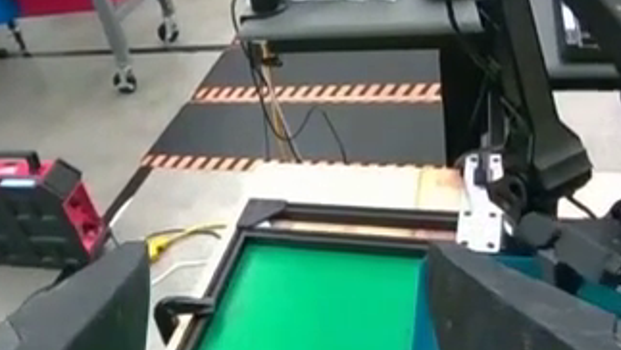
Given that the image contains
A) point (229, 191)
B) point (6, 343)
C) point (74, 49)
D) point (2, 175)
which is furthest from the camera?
point (74, 49)

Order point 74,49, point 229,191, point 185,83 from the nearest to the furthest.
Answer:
1. point 229,191
2. point 185,83
3. point 74,49

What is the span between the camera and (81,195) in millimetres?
2042

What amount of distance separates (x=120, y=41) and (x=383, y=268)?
102.22 inches

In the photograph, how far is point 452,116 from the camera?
1111 millimetres

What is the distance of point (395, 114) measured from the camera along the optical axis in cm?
253.5

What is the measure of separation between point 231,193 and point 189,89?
92.1cm

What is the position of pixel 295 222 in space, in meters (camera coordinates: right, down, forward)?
(-0.025, 0.067, 0.894)

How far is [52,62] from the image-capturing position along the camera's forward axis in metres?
3.656

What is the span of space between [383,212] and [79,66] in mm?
3115

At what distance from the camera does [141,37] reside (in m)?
3.657

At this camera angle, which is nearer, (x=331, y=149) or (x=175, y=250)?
(x=175, y=250)

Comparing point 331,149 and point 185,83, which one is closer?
point 331,149

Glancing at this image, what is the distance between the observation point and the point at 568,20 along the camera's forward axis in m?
1.019

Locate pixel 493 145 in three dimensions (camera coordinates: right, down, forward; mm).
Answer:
(239, -40, 863)

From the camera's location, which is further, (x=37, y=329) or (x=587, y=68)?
(x=587, y=68)

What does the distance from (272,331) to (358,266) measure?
0.143 m

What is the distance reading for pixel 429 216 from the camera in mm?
850

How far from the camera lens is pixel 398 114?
2529mm

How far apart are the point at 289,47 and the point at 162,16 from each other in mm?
2968

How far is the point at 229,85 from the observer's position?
9.926ft

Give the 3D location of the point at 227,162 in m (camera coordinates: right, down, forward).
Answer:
(-0.341, -0.051, 2.508)

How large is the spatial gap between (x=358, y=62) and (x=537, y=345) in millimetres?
2883
